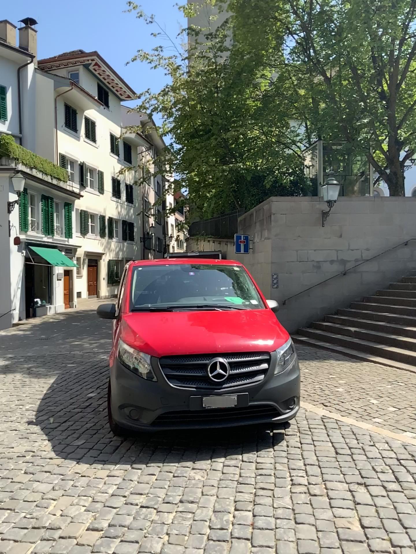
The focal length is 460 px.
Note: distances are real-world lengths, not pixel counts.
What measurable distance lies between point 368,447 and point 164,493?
189cm

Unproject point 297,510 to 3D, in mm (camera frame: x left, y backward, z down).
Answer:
(-574, -3010, 1538)

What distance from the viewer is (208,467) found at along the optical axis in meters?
3.77

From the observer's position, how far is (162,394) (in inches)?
161

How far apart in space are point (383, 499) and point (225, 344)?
1.68 m

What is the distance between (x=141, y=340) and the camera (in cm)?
423

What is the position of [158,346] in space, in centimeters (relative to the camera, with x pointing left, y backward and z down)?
(45, -412, 63)

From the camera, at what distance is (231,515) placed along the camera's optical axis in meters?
2.97

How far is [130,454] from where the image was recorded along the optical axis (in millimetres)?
4086

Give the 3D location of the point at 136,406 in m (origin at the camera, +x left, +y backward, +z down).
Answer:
(0.67, -4.30, 1.23)

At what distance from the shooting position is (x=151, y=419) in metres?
4.31

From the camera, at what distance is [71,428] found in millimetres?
4617

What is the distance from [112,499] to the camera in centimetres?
317

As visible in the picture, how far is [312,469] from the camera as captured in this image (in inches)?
143
